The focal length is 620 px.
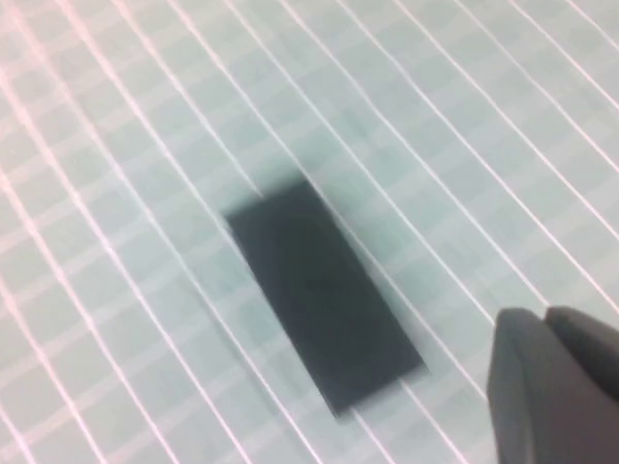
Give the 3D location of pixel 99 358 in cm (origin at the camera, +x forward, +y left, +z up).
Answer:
(46.0, 15.4, -9.3)

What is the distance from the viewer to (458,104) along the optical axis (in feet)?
1.76

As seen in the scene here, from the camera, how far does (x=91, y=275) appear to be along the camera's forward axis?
19.11 inches

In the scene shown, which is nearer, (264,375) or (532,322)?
(532,322)

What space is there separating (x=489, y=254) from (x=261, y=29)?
0.28 metres

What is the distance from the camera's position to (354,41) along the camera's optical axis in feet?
1.85

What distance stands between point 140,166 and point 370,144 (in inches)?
7.56

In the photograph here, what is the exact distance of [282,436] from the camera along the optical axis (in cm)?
43.8

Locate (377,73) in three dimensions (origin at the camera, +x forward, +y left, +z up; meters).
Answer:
(0.551, -0.059, 0.138)

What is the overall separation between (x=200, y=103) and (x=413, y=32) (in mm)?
200

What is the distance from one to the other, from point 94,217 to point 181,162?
8.2 cm

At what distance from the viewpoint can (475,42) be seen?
56.1 centimetres

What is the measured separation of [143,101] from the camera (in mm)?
544

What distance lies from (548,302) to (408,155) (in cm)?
15.9

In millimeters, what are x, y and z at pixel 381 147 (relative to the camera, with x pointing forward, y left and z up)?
(525, -60, 71)

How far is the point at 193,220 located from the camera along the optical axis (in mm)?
498

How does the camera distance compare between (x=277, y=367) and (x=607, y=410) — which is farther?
(x=277, y=367)

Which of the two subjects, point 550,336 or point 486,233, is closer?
point 550,336

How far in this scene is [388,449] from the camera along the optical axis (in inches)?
16.95

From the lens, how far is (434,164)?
1.699 feet

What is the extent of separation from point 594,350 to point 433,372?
364 millimetres
